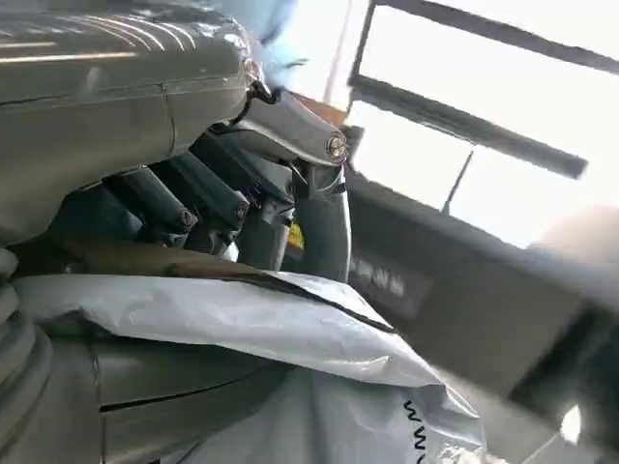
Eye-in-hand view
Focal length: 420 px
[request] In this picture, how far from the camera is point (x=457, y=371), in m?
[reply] About 0.394 metres
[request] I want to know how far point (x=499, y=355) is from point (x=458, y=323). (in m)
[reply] About 0.048 metres
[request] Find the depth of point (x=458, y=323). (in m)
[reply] About 0.370 metres
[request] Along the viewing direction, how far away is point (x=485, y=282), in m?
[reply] About 0.344 metres
